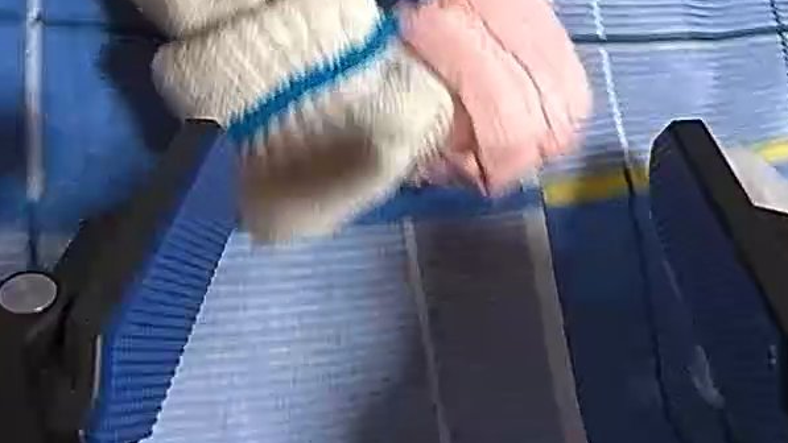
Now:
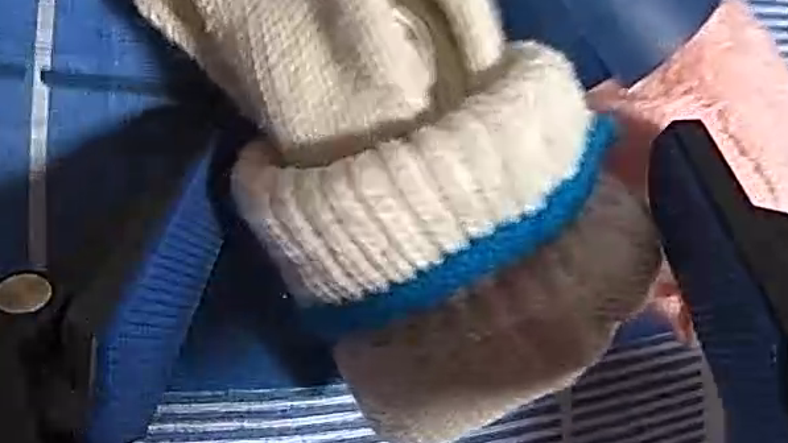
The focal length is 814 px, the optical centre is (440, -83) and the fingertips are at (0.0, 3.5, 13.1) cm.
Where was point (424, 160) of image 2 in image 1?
[263, 30]
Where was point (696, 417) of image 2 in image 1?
[530, 284]
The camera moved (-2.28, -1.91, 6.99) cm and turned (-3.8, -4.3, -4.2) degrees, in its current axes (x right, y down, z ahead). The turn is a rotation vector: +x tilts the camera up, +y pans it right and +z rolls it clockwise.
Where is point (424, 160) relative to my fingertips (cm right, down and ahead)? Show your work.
Same point in image 1: (263, 30)
Lens distortion: small
Corrected for the turn = (263, 30) rotated by (3.8, 4.3, 4.2) degrees = (321, -36)
Disparity in y = -36 - 160 = -196 px
Pixels from centre = -36 - (-83) = 47 px
Depth = (focal length * move down - pixels from centre * move ahead) / disparity = (814 * (-1.91) - 47 * 6.99) / (-196) = (-1554.74 - 328.53) / (-196) = -1883.27 / (-196) = 9.6 cm
Right of the camera = (x - centre x) * depth / focal length = (424 - 440) * 9.6 / 814 = -0.2 cm
Down from the camera = (y - centre y) * depth / focal length = (160 - (-83)) * 9.6 / 814 = 2.9 cm
From the fingertips = (right, down, depth) - fingertips = (-0.2, 2.9, 9.6) - (0.0, 3.5, 13.1) = (-0.2, -0.6, -3.5) cm
Between the fingers? maybe
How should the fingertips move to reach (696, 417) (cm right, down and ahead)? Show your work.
Same point in image 1: (530, 284)
Lens distortion: too large to triangulate
Estimated depth: about 14.9 cm
Right of the camera: about 5.7 cm
Down from the camera: about 11.1 cm
From the fingertips = (right, down, depth) - fingertips = (5.7, 11.1, 14.9) - (0.0, 3.5, 13.1) = (5.7, 7.6, 1.8) cm
Between the fingers? no
